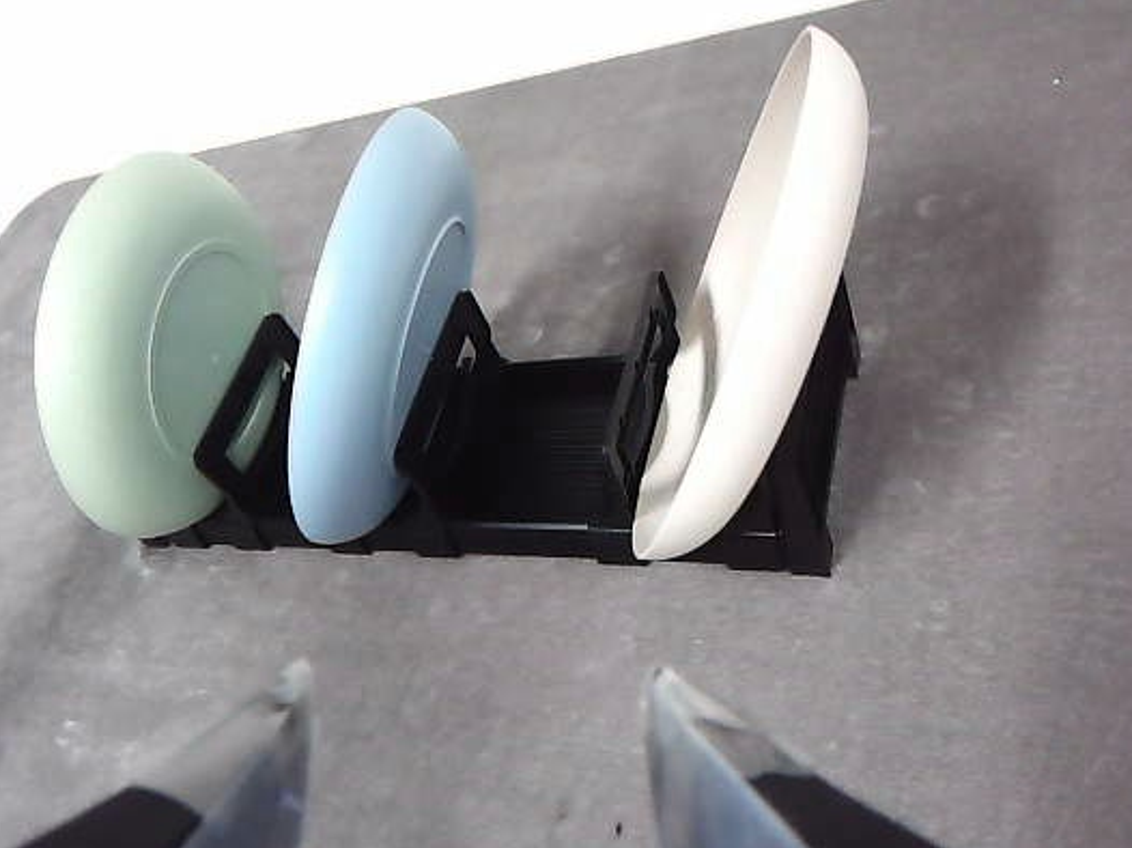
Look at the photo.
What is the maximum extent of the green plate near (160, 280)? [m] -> close to 0.184 m
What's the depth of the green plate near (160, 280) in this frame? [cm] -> Approximately 45.4 cm.
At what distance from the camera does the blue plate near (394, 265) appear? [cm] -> Estimated at 36.4 cm.
